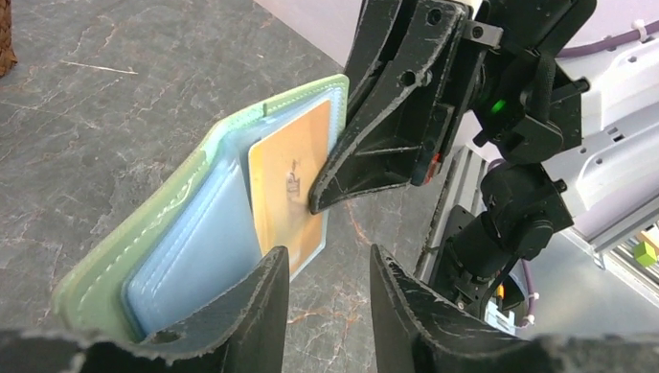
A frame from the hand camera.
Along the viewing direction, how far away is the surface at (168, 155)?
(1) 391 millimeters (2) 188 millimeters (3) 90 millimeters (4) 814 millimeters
(1)
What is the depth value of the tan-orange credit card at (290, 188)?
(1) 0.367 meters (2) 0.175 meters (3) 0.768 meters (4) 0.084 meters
(2)
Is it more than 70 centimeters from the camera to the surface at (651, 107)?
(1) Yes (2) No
(2)
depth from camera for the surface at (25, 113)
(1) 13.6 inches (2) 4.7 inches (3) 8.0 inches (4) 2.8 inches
(1)
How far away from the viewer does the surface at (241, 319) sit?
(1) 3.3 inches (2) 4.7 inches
(1)
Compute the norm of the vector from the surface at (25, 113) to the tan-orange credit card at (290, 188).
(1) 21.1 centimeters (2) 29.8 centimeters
(2)
